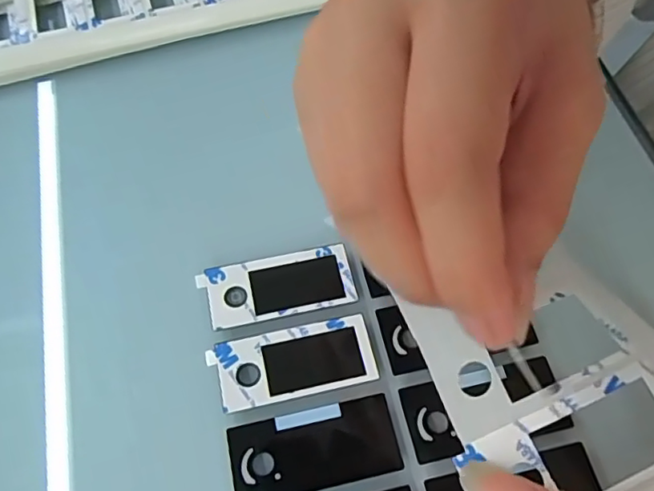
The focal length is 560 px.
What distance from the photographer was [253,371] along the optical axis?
216 mm

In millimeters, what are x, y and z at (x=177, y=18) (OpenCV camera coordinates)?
(-78, -119, 295)

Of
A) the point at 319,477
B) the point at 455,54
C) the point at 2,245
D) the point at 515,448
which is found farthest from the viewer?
the point at 2,245

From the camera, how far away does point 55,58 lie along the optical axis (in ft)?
0.924

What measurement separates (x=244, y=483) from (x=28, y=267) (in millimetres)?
1162

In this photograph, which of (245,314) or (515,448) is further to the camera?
(245,314)

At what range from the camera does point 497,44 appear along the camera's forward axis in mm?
112

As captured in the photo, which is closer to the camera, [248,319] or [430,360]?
[430,360]

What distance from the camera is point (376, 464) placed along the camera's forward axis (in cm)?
20.0

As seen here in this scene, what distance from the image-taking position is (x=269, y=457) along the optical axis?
200 mm

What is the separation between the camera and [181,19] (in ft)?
0.971

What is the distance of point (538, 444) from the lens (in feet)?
0.499

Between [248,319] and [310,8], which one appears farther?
[310,8]

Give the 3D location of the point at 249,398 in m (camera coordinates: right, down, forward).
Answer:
(-0.029, 0.057, 0.210)

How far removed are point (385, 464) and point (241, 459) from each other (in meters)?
0.051

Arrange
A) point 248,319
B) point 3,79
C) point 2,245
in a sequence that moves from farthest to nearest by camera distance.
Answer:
point 2,245, point 3,79, point 248,319

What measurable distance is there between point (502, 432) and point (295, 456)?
80 millimetres

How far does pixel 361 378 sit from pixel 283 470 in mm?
44

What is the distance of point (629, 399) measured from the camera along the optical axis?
155mm

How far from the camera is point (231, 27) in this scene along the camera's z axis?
0.299m

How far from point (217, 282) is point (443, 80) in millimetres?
146

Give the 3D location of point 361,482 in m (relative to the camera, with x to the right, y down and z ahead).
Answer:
(0.012, 0.083, 0.197)

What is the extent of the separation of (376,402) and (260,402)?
0.141 ft
